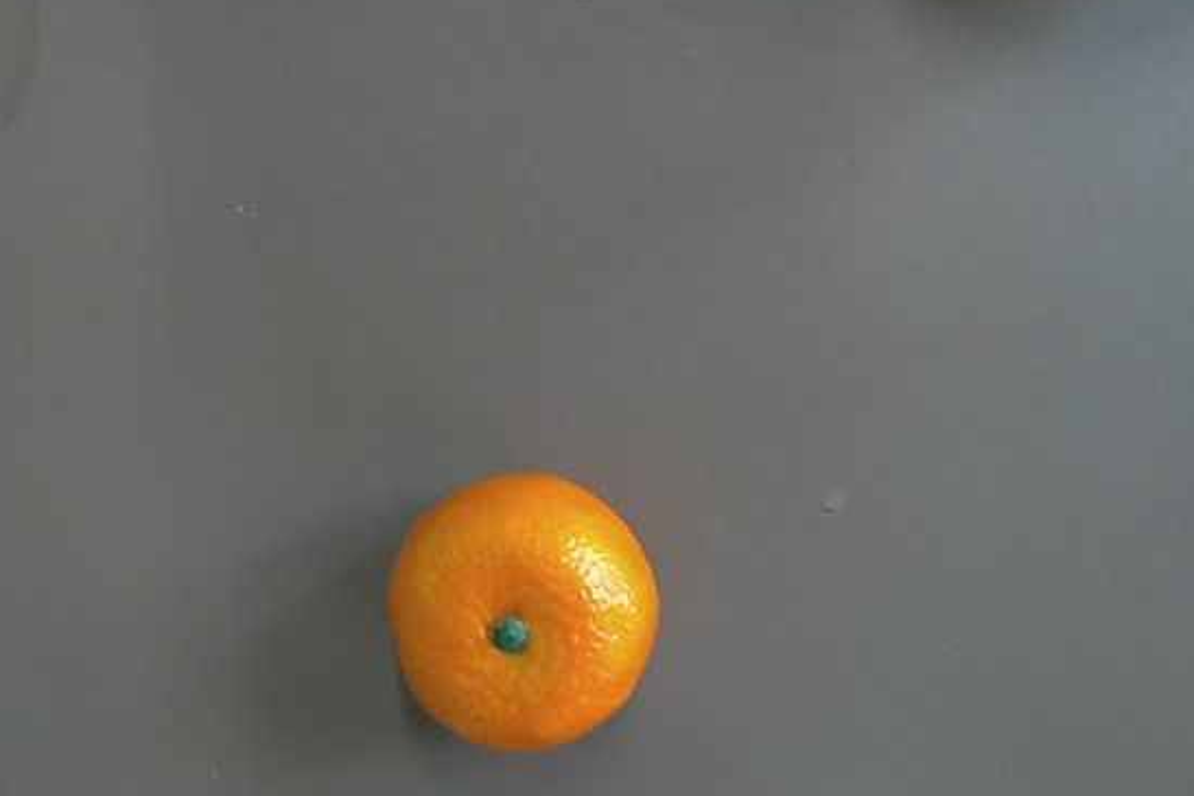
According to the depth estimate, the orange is 25.3 cm from the camera.
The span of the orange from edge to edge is 7.1 cm.
